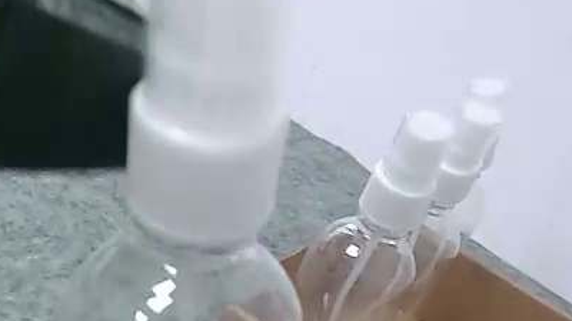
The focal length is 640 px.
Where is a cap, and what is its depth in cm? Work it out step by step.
Pixel: (395, 200)
Endpoints: (383, 157), (433, 182)
Apparent size = sqrt((433 - 383)**2 + (182 - 157)**2) = 56 px
Physical size ~ 2.3 cm
Distance = focal length * physical size / apparent size = 640 * 2.3 / 56 = 26.3 cm
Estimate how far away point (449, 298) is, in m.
0.38
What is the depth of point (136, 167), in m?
0.09
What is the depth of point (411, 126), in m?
0.27
